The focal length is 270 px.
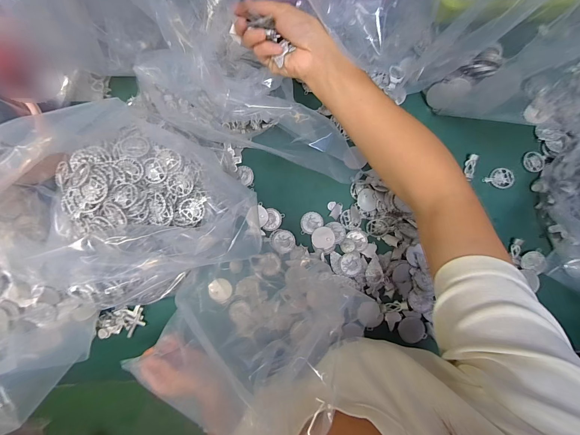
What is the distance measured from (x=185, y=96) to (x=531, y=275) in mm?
612

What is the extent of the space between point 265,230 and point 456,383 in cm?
31.5

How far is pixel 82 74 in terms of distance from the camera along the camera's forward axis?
0.47m

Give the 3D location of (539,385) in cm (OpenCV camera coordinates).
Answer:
(16.1, 10.8, 17.7)

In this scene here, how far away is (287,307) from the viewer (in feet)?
1.45

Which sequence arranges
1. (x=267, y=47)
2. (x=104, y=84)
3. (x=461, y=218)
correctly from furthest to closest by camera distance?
(x=104, y=84) > (x=267, y=47) > (x=461, y=218)

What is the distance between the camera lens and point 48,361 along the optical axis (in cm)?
39.1

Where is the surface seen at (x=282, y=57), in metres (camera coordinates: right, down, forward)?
(-0.009, -0.184, 0.314)

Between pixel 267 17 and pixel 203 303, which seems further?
pixel 203 303

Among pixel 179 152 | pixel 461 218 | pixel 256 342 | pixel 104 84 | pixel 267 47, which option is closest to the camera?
pixel 461 218

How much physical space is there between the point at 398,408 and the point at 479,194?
38.7cm

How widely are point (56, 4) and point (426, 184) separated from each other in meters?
0.54

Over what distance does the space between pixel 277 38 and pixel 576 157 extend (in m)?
0.51

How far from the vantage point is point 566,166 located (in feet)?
1.44

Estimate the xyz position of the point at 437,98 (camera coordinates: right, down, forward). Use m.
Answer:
(0.249, -0.201, 0.461)

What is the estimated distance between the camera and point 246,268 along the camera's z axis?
444 mm

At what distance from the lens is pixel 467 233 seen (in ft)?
0.86

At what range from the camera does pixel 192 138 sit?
41.0 centimetres

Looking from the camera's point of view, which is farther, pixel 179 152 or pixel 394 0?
pixel 179 152

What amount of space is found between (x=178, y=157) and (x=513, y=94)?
21.66 inches

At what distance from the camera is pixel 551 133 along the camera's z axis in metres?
0.46

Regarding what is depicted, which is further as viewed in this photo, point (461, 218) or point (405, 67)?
point (405, 67)

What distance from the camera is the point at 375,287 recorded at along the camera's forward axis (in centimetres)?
43.0
